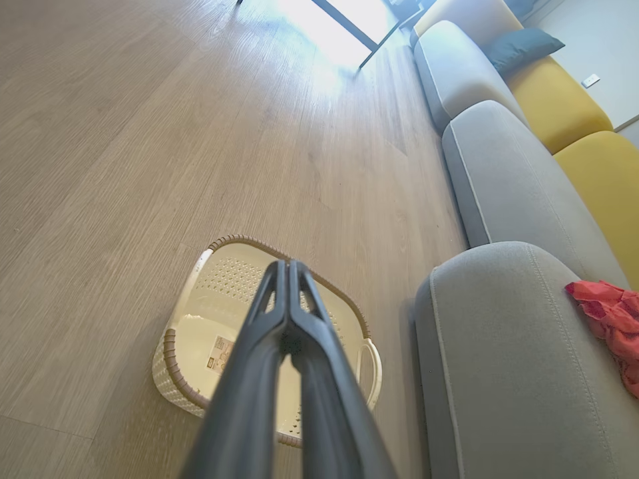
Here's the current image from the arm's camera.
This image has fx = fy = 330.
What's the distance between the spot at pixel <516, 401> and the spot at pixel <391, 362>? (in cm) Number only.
26.4
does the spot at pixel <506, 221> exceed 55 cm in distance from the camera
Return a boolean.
true
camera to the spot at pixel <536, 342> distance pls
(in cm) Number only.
57.6
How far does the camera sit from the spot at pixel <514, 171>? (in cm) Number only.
127.1
